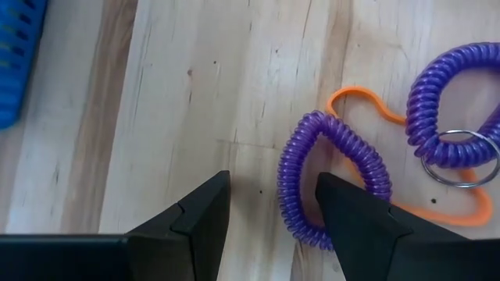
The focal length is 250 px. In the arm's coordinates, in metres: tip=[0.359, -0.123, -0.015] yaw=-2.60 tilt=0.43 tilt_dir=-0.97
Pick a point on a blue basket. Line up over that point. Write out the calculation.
Blue basket: at (21, 12)
Going straight down, the gripper lands at: (275, 186)
Gap right in the picture ≈ -0.111 m
Gap up in the picture ≈ 0.079 m
Picture right, in the arm's axes = (cos(yaw), sin(yaw)) = (cos(-2.60), sin(-2.60)) = (-0.857, -0.516)
Picture up, in the arm's axes = (-sin(yaw), cos(yaw)) = (0.516, -0.857)
Move = gap right · picture right + gap up · picture up = -0.111 · (-0.857, -0.516) + 0.079 · (0.516, -0.857) = (0.136, -0.010) m
Target = tip + move = (0.359, -0.123) + (0.136, -0.010) = (0.495, -0.133) m
Length of the move = √(0.136² + (-0.010)²) = 0.136 m
Lined up before the move (within 0.02 m)? 0.136 ≥ 0.02, so no
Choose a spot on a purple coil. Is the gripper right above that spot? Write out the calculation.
Purple coil: at (316, 123)
Going straight down, the gripper lands at: (275, 186)
Gap right in the picture ≈ 0.016 m
Gap up in the picture ≈ 0.025 m
Picture right, in the arm's axes = (cos(yaw), sin(yaw)) = (cos(-2.60), sin(-2.60)) = (-0.857, -0.516)
Picture up, in the arm's axes = (-sin(yaw), cos(yaw)) = (0.516, -0.857)
Move = gap right · picture right + gap up · picture up = 0.016 · (-0.857, -0.516) + 0.025 · (0.516, -0.857) = (-0.001, -0.030) m
Target = tip + move = (0.359, -0.123) + (-0.001, -0.030) = (0.358, -0.153) m
Length of the move = √((-0.001)² + (-0.030)²) = 0.030 m
Lined up (within 0.02 m)? 0.030 ≥ 0.02, so no
